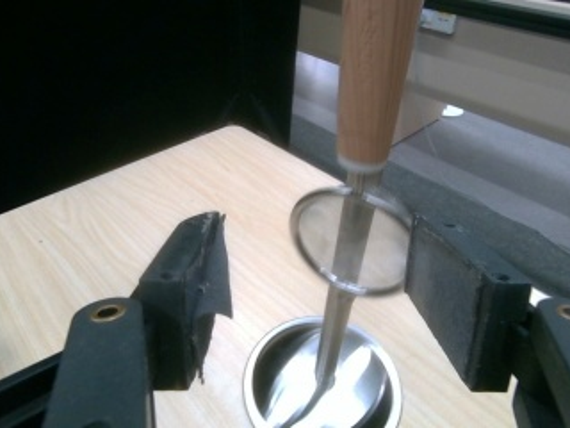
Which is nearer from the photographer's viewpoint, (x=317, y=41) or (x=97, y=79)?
(x=97, y=79)

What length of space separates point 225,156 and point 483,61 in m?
1.354

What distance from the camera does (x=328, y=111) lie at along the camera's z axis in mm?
2457

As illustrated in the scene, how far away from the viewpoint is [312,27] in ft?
6.837

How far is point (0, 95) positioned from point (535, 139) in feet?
8.111

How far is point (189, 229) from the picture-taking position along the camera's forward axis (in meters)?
0.090

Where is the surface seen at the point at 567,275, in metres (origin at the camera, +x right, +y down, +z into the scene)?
(1.042, 0.227, 1.434)

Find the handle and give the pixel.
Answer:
(374,81)

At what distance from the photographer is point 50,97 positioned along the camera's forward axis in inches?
34.98

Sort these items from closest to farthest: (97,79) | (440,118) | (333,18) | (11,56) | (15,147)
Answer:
(11,56) → (15,147) → (97,79) → (333,18) → (440,118)

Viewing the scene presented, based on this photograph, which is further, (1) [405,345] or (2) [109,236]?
(2) [109,236]

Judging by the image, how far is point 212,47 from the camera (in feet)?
4.047

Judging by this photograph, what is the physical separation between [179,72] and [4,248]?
81.3cm

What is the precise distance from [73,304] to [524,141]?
243.2 cm

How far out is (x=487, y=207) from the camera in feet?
5.667

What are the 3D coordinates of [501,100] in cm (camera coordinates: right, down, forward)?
(87.3, -45.7, 156.5)

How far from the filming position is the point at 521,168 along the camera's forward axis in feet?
6.493

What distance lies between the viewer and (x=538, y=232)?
5.273ft
